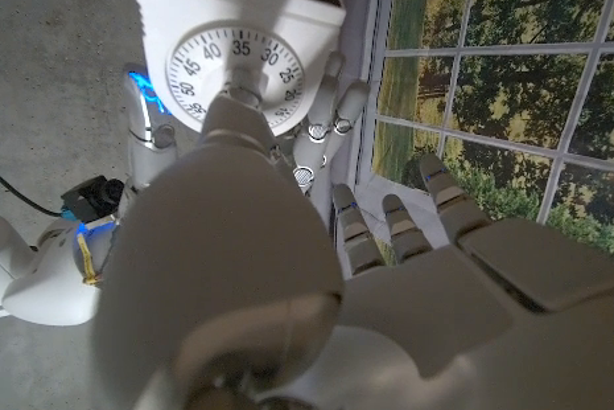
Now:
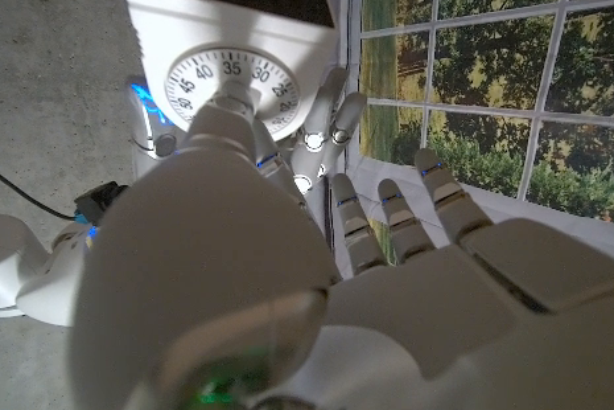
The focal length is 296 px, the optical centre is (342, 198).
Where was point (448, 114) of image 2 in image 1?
[465, 143]
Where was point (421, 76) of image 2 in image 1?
[442, 100]
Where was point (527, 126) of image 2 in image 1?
[548, 165]
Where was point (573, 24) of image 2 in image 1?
[607, 66]
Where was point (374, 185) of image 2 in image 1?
[379, 200]
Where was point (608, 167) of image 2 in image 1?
out of view
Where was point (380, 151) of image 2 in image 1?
[392, 171]
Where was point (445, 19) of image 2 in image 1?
[472, 46]
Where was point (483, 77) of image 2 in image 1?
[506, 109]
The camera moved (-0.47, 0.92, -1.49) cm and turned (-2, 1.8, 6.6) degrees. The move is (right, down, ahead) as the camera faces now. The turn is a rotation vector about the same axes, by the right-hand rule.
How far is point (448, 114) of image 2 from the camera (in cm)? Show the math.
Match in image 1: (465, 143)
Lens distortion: small, but non-square pixels can throw off triangulation
Depth by eye ≈ 54.4 cm
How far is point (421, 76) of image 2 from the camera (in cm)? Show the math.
Match in image 1: (442, 100)
Lens distortion: small, but non-square pixels can throw off triangulation
Depth by eye ≈ 56.9 cm
